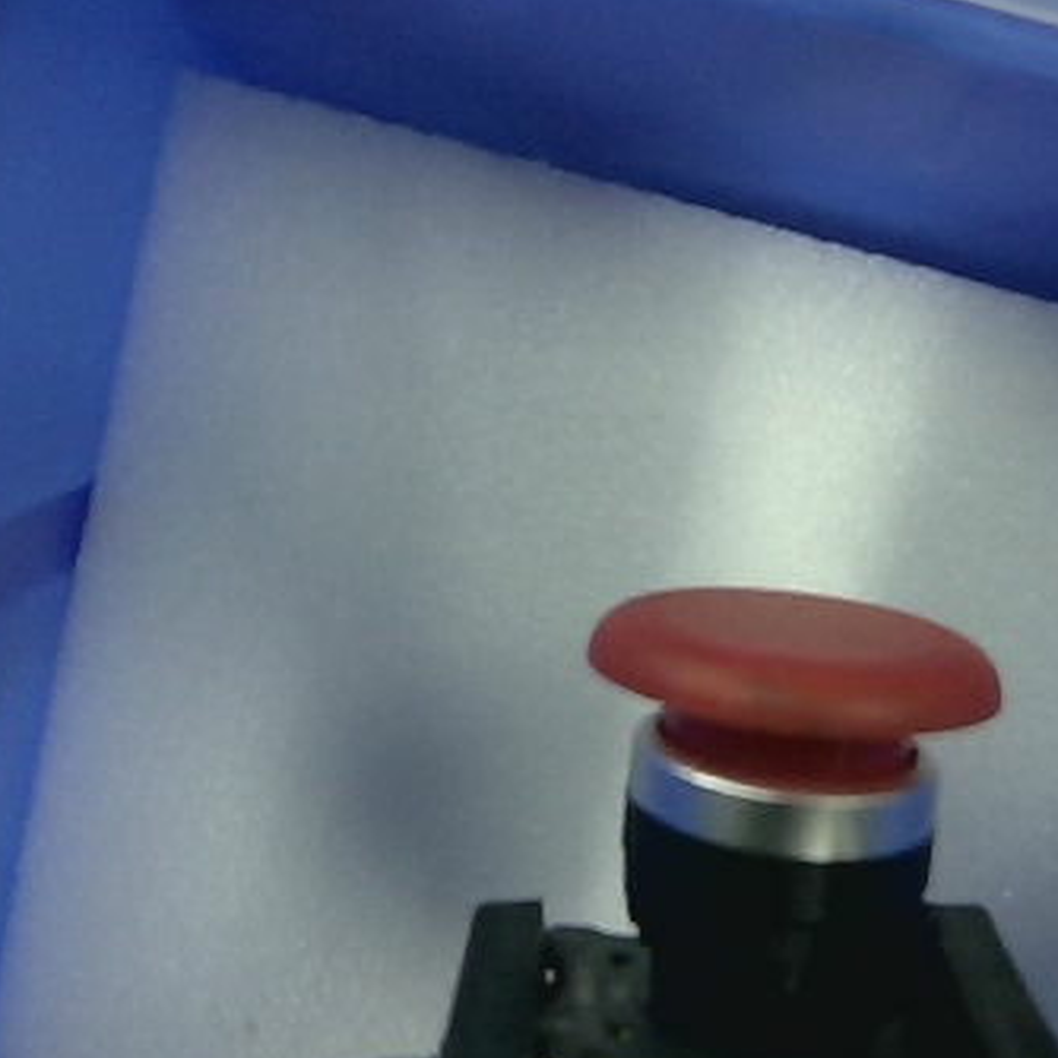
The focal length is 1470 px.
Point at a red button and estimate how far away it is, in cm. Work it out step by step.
Pixel: (793, 688)
Opposite edges: (594, 663), (990, 715)
Size in the image = √((990 − 594)² + (715 − 663)²) = 399 px
Physical size ≈ 4.1 cm
Distance from the camera = focal length × physical size / size in the image = 1470 × 4.1 / 399 = 15.1 cm
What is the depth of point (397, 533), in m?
0.184
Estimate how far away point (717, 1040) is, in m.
0.140
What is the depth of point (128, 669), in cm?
18.9
